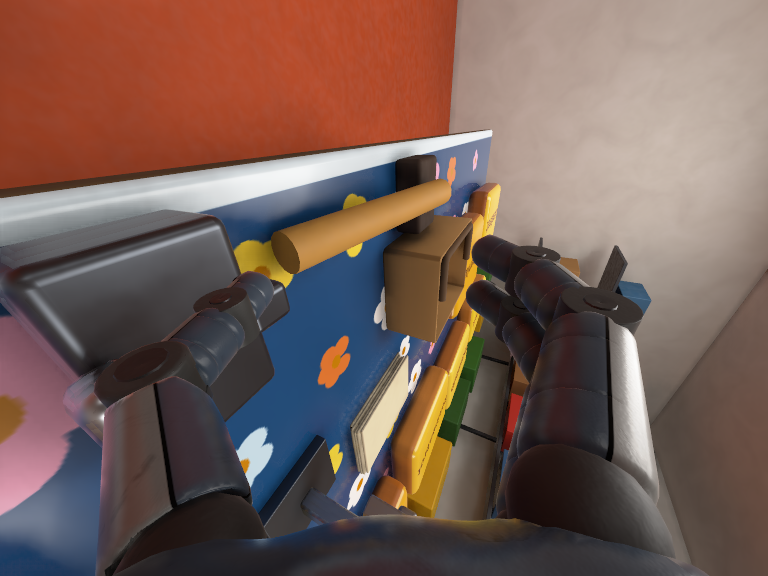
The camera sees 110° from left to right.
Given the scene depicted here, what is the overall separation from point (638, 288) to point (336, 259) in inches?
138.39

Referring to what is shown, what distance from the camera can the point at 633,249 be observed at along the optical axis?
2905mm

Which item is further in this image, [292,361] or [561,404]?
[292,361]

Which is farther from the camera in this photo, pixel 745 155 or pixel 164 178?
pixel 745 155

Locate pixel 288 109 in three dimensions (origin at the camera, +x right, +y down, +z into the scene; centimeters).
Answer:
(-41.5, -77.6, 117.4)

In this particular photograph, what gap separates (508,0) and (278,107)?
9.190ft

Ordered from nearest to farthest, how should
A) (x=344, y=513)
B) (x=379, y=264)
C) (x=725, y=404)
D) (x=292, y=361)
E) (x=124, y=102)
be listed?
(x=292, y=361)
(x=344, y=513)
(x=379, y=264)
(x=124, y=102)
(x=725, y=404)

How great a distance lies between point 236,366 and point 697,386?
186.59 inches

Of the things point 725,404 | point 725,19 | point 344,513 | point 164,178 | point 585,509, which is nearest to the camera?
point 585,509

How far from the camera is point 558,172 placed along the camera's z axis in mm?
2893

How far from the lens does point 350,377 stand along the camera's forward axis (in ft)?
1.57

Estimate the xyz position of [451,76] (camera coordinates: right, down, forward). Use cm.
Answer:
(72.4, -226.7, 289.5)

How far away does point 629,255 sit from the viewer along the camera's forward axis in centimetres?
294.6

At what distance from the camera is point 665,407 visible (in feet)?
11.48

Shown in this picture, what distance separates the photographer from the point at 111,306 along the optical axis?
4.87 inches

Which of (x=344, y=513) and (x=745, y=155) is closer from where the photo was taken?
(x=344, y=513)

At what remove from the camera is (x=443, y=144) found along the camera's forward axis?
26.67 inches

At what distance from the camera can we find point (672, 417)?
3.33 m

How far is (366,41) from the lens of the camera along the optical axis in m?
1.54

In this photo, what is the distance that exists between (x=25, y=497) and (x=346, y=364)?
0.33 meters

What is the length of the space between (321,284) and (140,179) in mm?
205

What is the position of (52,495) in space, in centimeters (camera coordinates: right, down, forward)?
(-20.0, 12.5, 16.3)

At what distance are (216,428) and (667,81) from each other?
372.7 cm
